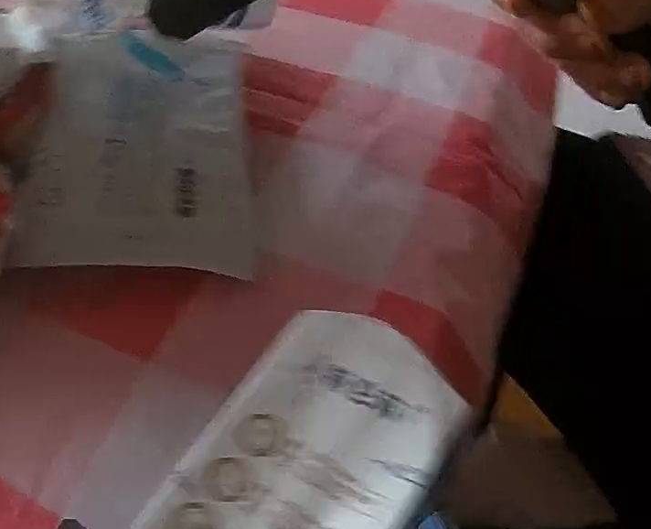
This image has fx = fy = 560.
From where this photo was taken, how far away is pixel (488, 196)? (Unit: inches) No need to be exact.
9 in.

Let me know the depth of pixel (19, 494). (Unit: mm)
139 mm.

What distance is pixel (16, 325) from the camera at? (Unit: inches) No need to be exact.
7 in.

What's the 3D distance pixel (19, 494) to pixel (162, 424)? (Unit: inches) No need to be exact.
2 in.

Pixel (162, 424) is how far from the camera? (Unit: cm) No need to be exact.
16 cm.

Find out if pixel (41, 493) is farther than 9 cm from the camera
Yes.

